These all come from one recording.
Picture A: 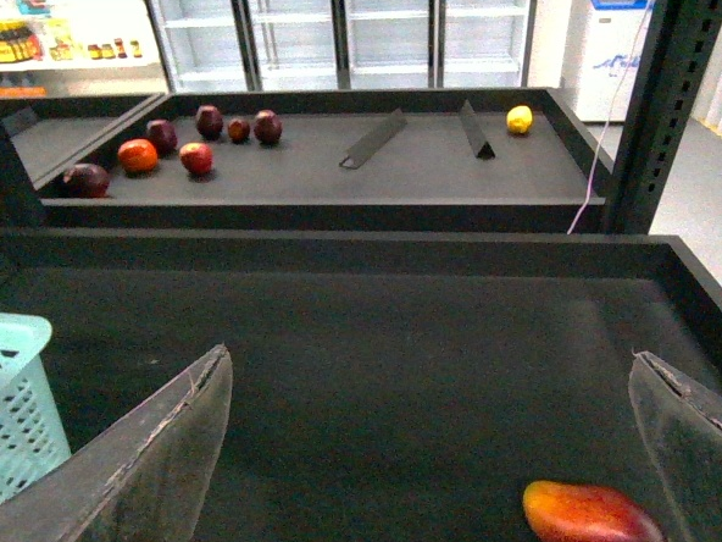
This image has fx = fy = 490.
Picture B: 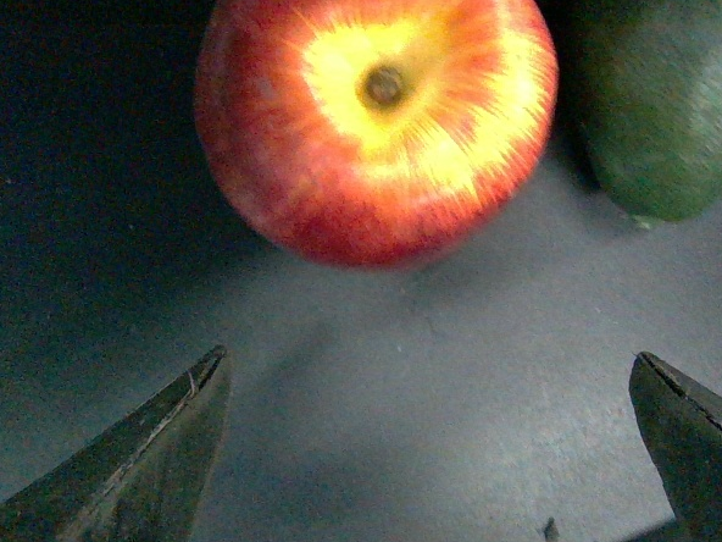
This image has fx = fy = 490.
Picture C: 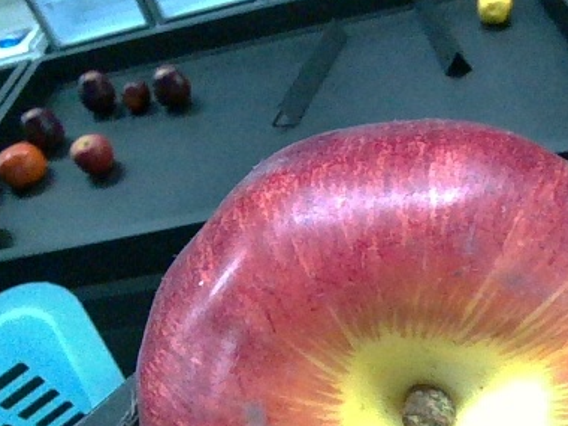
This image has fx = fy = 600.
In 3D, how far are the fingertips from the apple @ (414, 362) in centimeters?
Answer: 3.2 cm.
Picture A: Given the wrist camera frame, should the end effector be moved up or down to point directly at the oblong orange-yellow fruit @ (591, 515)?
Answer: Down.
